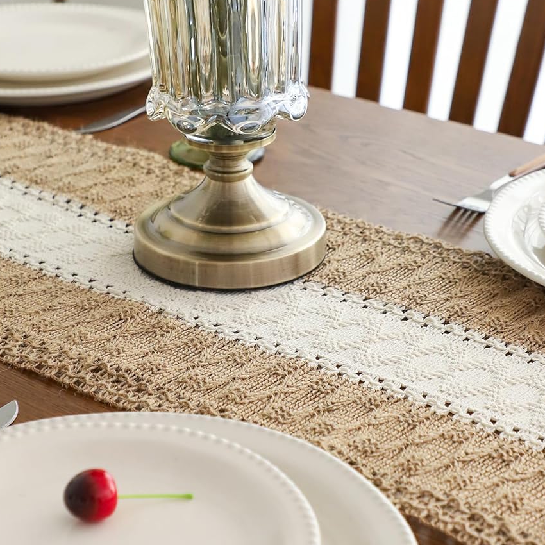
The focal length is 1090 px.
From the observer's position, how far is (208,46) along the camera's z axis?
835 mm

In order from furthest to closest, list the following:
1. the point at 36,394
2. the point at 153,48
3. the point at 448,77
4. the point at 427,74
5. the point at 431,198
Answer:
the point at 448,77 > the point at 427,74 > the point at 431,198 > the point at 153,48 > the point at 36,394

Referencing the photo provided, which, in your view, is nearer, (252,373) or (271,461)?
(271,461)

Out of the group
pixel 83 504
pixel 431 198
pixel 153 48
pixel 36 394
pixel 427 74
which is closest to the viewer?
pixel 83 504

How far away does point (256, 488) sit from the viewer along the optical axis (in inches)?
22.6

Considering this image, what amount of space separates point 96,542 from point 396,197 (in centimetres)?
57

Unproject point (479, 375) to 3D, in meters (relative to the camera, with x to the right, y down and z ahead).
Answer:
(0.14, 0.07, 0.76)

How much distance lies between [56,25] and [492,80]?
1267mm

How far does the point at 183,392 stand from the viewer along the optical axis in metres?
0.73

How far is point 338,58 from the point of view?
2.51 metres

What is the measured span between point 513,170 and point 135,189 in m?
0.37

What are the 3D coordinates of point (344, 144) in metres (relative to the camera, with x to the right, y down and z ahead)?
(0.08, -0.14, 1.16)

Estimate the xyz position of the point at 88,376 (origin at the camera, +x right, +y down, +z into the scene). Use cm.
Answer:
(-13, 7, 74)

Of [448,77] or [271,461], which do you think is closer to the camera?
[271,461]

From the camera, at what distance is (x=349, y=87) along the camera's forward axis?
256cm

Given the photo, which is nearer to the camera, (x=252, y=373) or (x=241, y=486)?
(x=241, y=486)

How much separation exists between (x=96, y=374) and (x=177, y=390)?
0.06 metres

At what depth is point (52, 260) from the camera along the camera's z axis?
3.00ft

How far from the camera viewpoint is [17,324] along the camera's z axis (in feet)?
2.66

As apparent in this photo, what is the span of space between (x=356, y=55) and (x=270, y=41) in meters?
1.69

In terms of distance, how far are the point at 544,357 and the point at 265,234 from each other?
237 mm

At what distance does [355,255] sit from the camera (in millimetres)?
926

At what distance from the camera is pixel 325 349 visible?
79 centimetres
